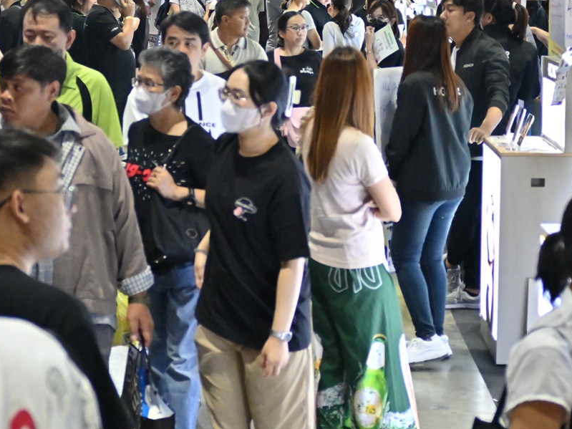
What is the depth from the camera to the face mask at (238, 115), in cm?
542.0
